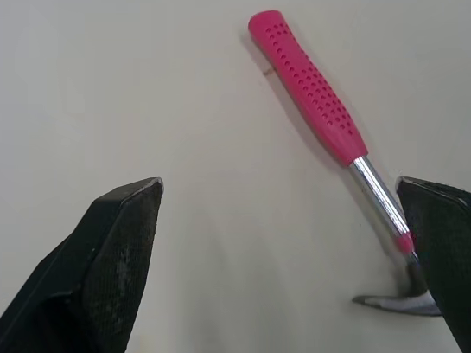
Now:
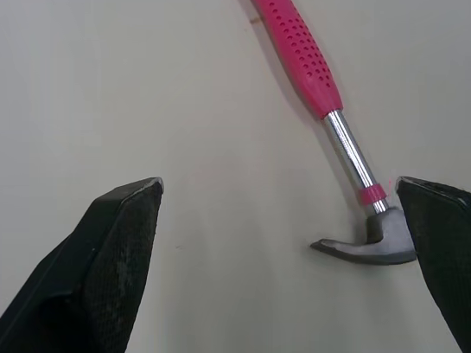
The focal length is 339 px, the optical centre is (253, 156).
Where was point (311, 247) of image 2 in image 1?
[354, 301]
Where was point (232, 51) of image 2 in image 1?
[249, 106]
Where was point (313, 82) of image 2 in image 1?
[334, 130]
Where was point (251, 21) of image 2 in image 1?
[265, 73]
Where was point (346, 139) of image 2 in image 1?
[375, 184]
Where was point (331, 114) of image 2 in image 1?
[357, 160]
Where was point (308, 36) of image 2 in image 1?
[323, 84]
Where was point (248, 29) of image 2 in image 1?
[262, 82]
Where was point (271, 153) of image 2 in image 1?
[300, 207]
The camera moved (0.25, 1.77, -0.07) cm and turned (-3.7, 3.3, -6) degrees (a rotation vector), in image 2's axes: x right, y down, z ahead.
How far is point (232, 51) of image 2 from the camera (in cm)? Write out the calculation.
In image 1: (249, 106)
Lens distortion: small
With the camera's turn undone = (249, 106) rotated by (3.7, -3.3, 6) degrees = (236, 82)
Parallax in y = 82 − 51 = 31 px
Pixels from centre = 82 − 156 = -74 px
Depth = (focal length × move down − pixels from centre × move ahead) ÷ parallax = (339 × 1.77 − (-74) × (-0.07)) ÷ 31 = (600.03 − 5.18) ÷ 31 = 594.85 ÷ 31 = 19.2 cm
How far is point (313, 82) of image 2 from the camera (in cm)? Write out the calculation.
In image 1: (334, 130)
Lens distortion: small
With the camera's turn undone = (334, 130) rotated by (3.7, -3.3, 6) degrees = (317, 116)
Parallax in y = 116 − 82 = 34 px
Pixels from centre = 116 − 156 = -40 px
Depth = (focal length × move down − pixels from centre × move ahead) ÷ parallax = (339 × 1.77 − (-40) × (-0.07)) ÷ 34 = (600.03 − 2.8) ÷ 34 = 597.23 ÷ 34 = 17.6 cm
